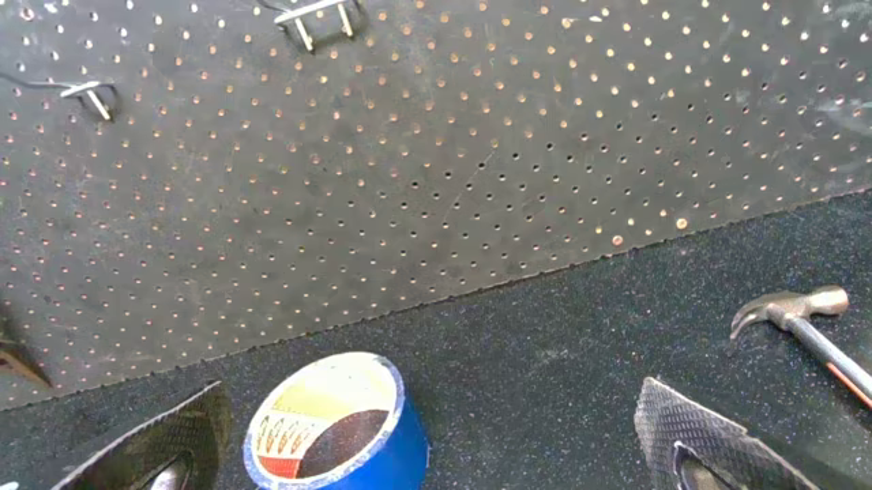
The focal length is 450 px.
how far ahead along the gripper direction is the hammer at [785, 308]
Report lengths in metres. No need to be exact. 0.14 m ahead.
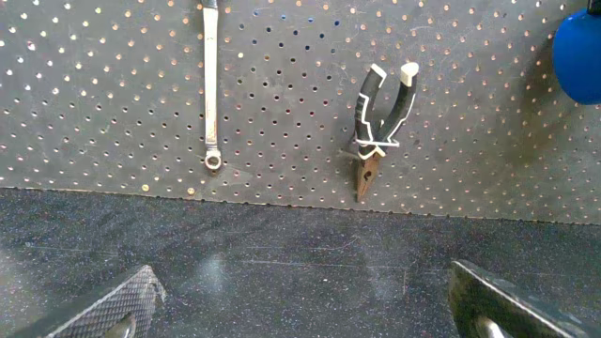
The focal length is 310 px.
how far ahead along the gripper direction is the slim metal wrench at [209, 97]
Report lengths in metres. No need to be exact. 0.23 m ahead.
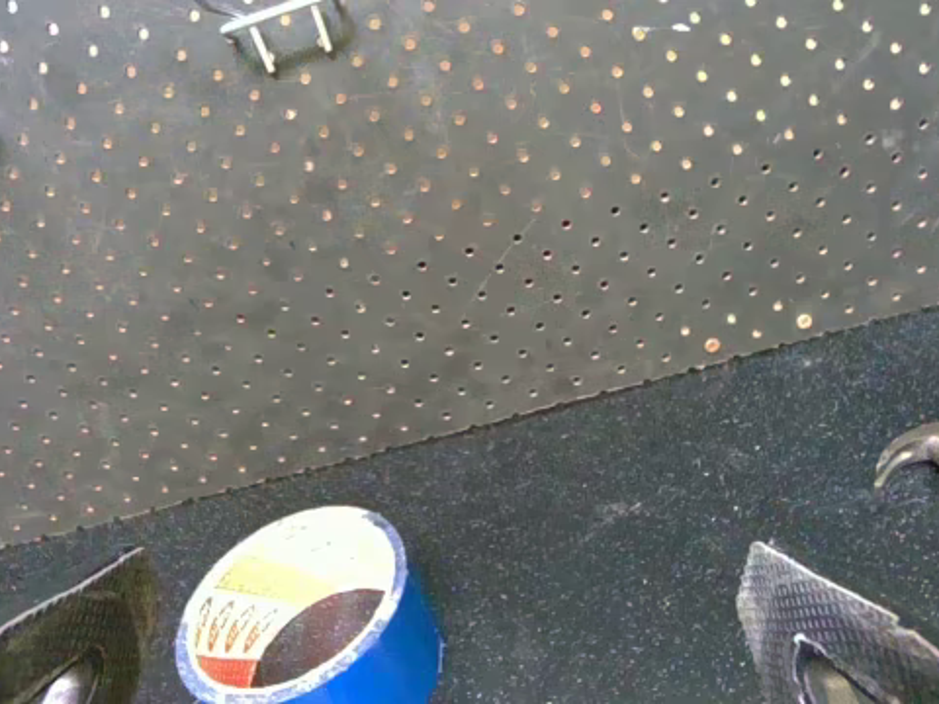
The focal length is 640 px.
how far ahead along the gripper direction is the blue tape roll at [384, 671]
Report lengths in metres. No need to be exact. 0.07 m ahead.
